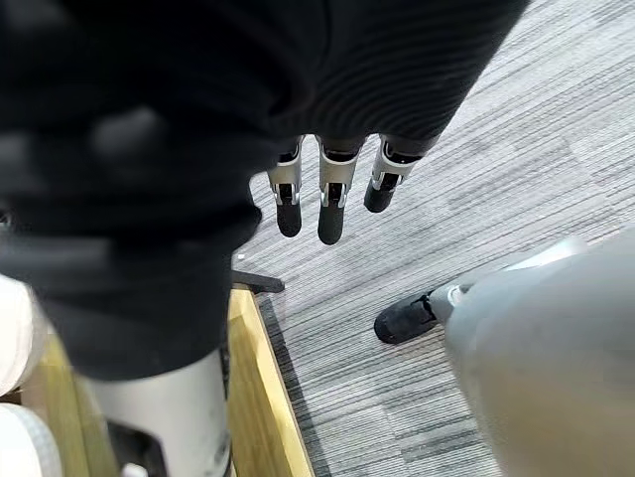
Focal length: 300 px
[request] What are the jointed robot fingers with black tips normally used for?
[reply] Gripping and holding objects
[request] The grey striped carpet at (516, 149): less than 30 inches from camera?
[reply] yes
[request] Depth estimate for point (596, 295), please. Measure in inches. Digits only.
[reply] 3.5
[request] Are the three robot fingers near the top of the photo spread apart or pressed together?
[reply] Spread apart
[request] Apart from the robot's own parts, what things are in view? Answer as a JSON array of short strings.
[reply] ["grey striped carpet", "light wooden item with a straight edge", "white rounded objects"]
